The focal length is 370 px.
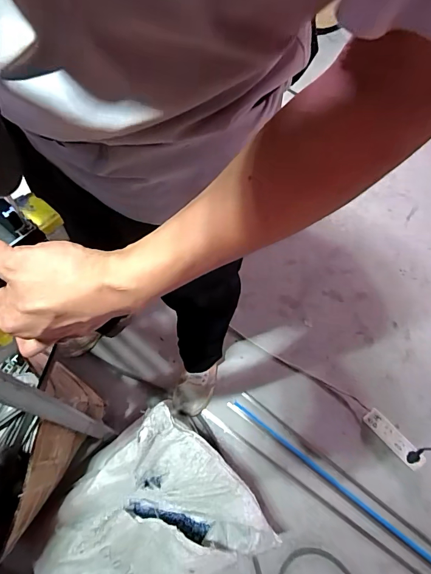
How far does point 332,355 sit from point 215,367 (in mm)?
381

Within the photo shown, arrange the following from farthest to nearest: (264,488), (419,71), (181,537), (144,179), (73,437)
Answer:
(264,488) → (73,437) → (181,537) → (144,179) → (419,71)

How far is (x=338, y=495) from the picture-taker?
1029mm

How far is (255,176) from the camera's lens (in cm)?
23.6

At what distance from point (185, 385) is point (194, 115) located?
2.986ft

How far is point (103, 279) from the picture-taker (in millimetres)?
256

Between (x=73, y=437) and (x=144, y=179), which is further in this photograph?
(x=73, y=437)

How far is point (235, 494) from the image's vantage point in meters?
0.796

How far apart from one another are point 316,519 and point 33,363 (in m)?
0.843

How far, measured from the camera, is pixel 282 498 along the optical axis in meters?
1.025

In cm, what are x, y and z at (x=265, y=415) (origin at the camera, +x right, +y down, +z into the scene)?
(15.4, 39.4, 113.2)

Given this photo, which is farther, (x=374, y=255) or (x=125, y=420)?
(x=374, y=255)

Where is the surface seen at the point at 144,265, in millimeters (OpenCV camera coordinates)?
(-50, -15, 256)

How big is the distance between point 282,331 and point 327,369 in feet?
0.616

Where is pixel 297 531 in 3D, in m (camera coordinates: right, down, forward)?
(0.220, 0.658, 0.987)

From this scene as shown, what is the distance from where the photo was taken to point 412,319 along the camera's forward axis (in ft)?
4.226

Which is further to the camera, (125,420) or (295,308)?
(295,308)

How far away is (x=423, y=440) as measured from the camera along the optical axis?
3.533 ft

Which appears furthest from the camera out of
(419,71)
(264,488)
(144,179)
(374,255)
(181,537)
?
(374,255)

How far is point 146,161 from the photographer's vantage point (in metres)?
0.349

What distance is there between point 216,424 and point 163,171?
3.029ft

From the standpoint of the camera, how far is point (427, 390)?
3.889 ft

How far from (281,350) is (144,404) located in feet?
1.547
